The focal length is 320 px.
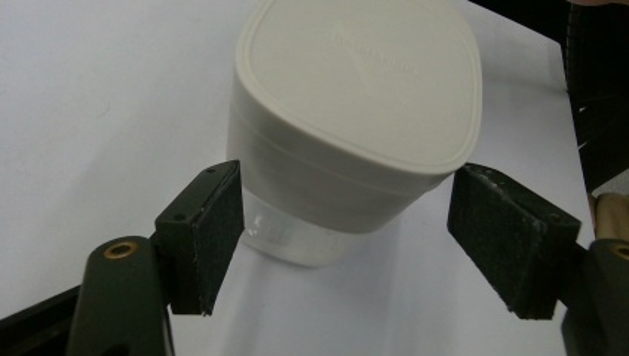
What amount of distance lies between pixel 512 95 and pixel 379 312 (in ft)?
0.79

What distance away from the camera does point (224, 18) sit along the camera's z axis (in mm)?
249

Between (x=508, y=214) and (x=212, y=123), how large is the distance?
0.17 meters

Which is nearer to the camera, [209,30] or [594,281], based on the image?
[594,281]

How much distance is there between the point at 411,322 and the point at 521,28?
34.3 cm

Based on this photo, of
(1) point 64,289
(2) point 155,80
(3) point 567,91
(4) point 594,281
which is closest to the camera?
(4) point 594,281

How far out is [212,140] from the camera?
0.653 feet

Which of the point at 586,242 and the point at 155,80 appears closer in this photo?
the point at 155,80

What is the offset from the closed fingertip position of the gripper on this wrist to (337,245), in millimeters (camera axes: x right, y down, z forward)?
(3, 37, 75)

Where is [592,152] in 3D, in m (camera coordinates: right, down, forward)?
(0.346, -0.033, 0.397)

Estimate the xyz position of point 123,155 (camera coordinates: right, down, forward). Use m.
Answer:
(-0.108, -0.013, 0.181)

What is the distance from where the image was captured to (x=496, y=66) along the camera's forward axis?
308 mm

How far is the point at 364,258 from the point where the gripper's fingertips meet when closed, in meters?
0.09

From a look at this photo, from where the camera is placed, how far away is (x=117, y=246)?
6.7 centimetres

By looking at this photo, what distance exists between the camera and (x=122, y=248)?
0.222ft

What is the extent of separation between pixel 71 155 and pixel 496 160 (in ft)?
0.94

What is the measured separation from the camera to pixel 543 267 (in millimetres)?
69

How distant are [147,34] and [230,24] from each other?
0.06 metres

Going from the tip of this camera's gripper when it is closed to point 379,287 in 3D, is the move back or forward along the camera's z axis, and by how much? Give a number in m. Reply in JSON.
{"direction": "forward", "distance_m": 0.071}

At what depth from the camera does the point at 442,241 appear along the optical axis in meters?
0.21

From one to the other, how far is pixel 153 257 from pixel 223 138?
5.75 inches

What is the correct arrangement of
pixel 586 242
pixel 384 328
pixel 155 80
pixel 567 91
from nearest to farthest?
pixel 384 328 → pixel 155 80 → pixel 586 242 → pixel 567 91

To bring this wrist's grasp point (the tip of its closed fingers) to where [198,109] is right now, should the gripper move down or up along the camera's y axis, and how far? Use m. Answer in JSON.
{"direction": "up", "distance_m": 0.047}

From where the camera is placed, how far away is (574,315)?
0.214 ft

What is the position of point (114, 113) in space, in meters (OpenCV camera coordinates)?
(-0.119, -0.039, 0.191)

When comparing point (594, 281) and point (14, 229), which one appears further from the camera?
point (14, 229)

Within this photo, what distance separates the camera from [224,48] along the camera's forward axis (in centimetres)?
23.6
